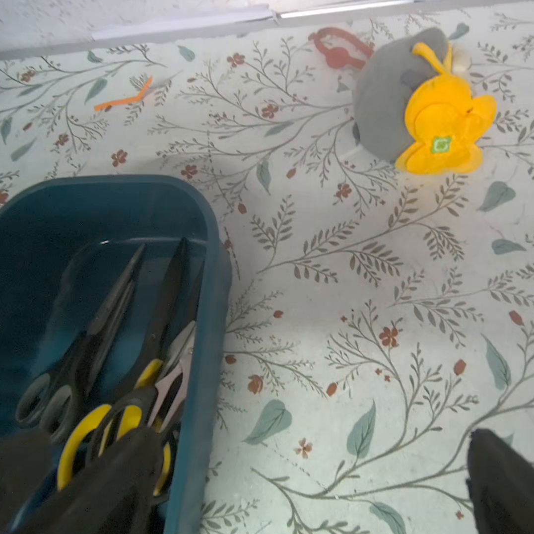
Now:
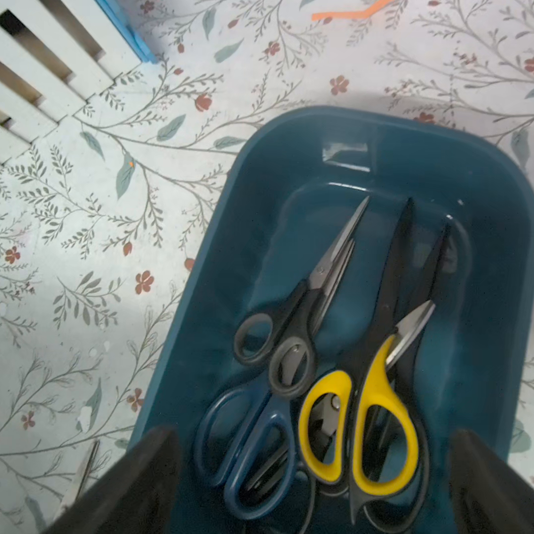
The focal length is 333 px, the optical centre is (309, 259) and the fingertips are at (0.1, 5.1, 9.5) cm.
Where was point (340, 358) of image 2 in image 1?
[111, 393]
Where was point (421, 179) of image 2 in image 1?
[187, 220]
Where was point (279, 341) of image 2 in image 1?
[53, 393]
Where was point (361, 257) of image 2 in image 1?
[143, 297]
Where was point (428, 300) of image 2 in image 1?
[192, 321]
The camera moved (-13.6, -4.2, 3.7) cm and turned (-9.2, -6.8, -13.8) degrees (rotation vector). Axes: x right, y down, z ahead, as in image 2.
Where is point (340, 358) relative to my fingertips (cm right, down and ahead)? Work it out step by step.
Match in image 1: (111, 393)
Lens distortion: small
Corrected for the turn = (111, 393) rotated by (9.2, 6.8, 13.8) degrees = (150, 288)
Parallax in x = 150 - 340 = -190 px
Pixels from centre = 150 - 309 = -159 px
Depth = (focal length * move right - pixels from centre * move ahead) / parallax = (333 * (-13.6) - (-159) * 3.7) / (-190) = (-4528.8 - (-588.3)) / (-190) = -3940.5 / (-190) = 20.7 cm
Right of the camera: about 1.9 cm
Down from the camera: about 5.7 cm
From the fingertips = (right, down, depth) - fingertips = (1.9, 5.7, 20.7) - (0.1, 5.1, 9.5) = (1.8, 0.6, 11.2) cm
Would the fingertips close on that exact spot? no
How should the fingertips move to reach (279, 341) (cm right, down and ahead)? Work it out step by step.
Match in image 1: (53, 393)
Lens distortion: small
Corrected for the turn = (53, 393) rotated by (9.2, 6.8, 13.8) degrees = (103, 275)
Parallax in x = 103 - 279 = -176 px
Pixels from centre = 103 - 309 = -206 px
Depth = (focal length * move right - pixels from centre * move ahead) / parallax = (333 * (-13.6) - (-206) * 3.7) / (-176) = (-4528.8 - (-762.2)) / (-176) = -3766.6 / (-176) = 21.4 cm
Right of the camera: about -1.9 cm
Down from the camera: about 4.9 cm
From the fingertips = (right, down, depth) - fingertips = (-1.9, 4.9, 21.4) - (0.1, 5.1, 9.5) = (-2.0, -0.2, 11.9) cm
Would the fingertips close on that exact spot? no
